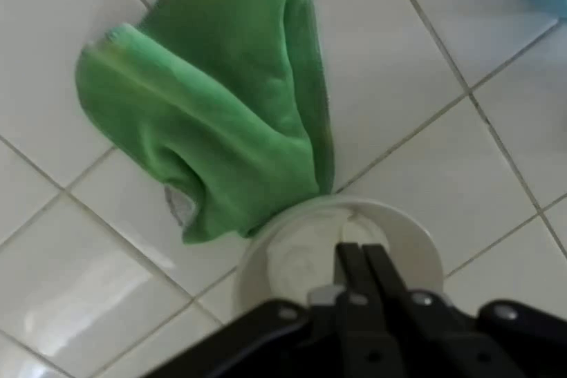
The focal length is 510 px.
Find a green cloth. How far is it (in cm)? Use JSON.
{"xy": [200, 83], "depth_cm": 25.3}
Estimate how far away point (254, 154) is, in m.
0.27
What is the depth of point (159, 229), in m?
0.33
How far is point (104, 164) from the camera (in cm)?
30.1
